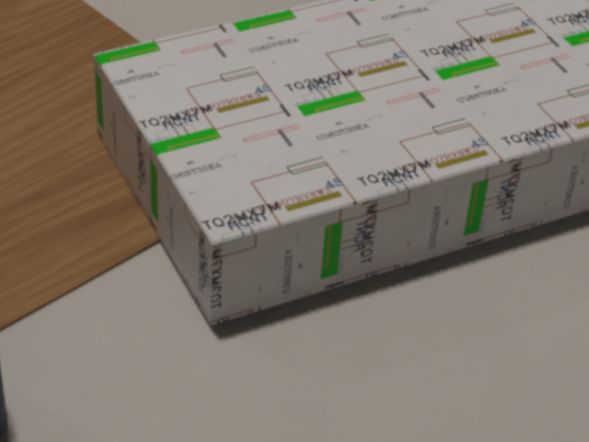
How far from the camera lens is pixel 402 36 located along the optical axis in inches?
22.40

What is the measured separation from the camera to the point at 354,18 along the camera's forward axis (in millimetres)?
577

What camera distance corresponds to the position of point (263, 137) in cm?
51.5

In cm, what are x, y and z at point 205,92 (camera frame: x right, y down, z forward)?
(-3.5, -5.0, 53.4)

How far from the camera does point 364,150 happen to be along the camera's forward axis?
51.3 centimetres

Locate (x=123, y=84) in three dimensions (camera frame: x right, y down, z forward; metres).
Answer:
(-0.067, -0.053, 0.535)

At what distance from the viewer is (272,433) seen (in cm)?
46.6

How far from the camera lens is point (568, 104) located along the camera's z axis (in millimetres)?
540

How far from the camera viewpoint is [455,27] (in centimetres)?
57.6

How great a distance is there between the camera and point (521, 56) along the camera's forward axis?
56.2 centimetres

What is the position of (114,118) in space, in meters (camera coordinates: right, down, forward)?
(-0.072, -0.041, 0.546)

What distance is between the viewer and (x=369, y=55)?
0.558 metres
